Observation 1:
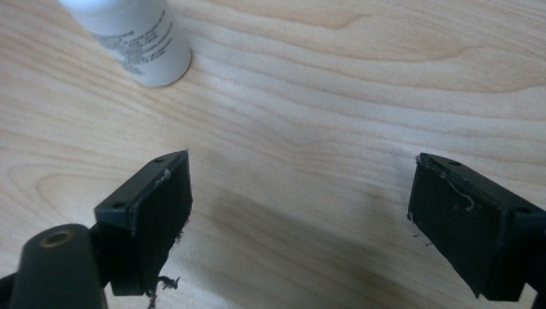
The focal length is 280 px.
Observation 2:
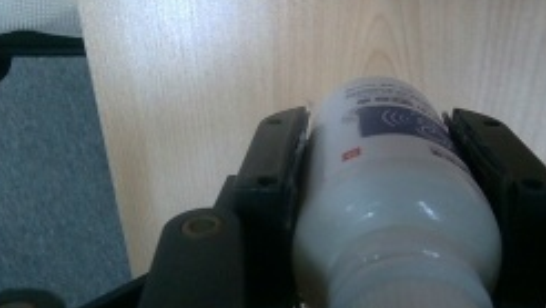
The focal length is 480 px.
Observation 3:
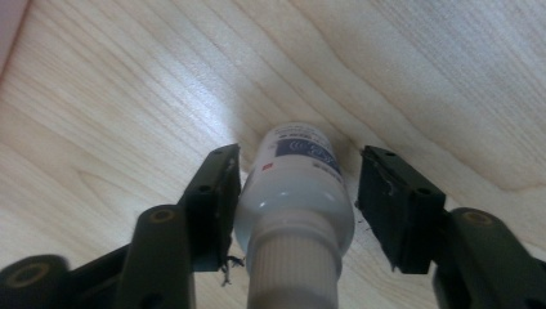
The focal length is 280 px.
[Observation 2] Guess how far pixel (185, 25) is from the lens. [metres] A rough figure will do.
The distance between the camera and pixel (185, 25) comes out to 0.21 meters.
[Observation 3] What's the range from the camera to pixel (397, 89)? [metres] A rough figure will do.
Seen from the camera, pixel (397, 89) lies at a depth of 0.10 meters.
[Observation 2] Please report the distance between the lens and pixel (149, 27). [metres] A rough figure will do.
Along the camera's viewing axis, pixel (149, 27) is 0.21 meters out.
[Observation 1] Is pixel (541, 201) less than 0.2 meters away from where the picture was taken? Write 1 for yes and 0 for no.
1
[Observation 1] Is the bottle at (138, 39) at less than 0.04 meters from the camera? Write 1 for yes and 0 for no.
0
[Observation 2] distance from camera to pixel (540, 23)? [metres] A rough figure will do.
Pixel (540, 23) lies at roughly 0.19 meters from the camera.
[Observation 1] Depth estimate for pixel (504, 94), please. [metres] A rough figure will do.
Pixel (504, 94) has a depth from the camera of 0.12 meters.
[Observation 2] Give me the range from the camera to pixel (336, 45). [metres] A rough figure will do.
Pixel (336, 45) lies at roughly 0.20 meters from the camera.
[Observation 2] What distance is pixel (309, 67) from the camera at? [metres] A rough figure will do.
Seen from the camera, pixel (309, 67) lies at a depth of 0.21 meters.
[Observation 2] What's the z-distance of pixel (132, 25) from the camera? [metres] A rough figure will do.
Seen from the camera, pixel (132, 25) lies at a depth of 0.21 meters.
